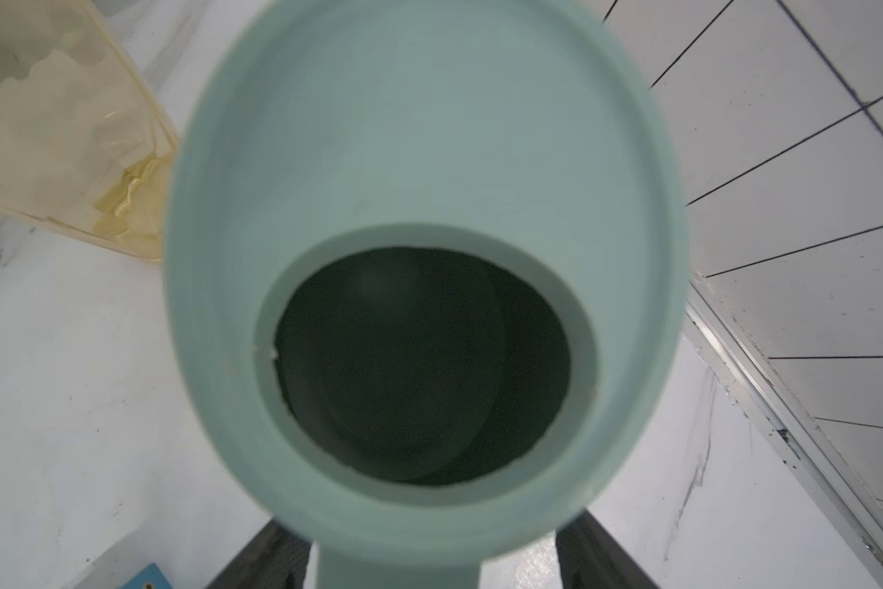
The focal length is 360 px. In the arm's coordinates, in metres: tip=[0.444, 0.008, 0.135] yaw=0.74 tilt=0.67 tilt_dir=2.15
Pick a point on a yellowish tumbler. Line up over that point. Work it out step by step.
Yellowish tumbler: pixel (47, 122)
Spot straight below the gripper: (412, 454)
Offset right in the picture ≈ -0.120 m
Offset up in the picture ≈ 0.107 m
Picture right, in the arm's axes = (cos(yaw), sin(yaw)) = (cos(0.74), sin(0.74)) = (0.738, 0.674)
Picture up, in the arm's axes = (-sin(yaw), cos(yaw)) = (-0.674, 0.738)
Move = offset right × picture right + offset up × picture up = -0.120 × (0.738, 0.674) + 0.107 × (-0.674, 0.738) = (-0.161, -0.002) m
Goal = tip + move = (0.444, 0.008) + (-0.161, -0.002) = (0.283, 0.006) m
Distance to move = √((-0.161)² + (-0.002)²) = 0.161 m
Already lined up (within 0.02 m)? 0.161 ≥ 0.02, so no
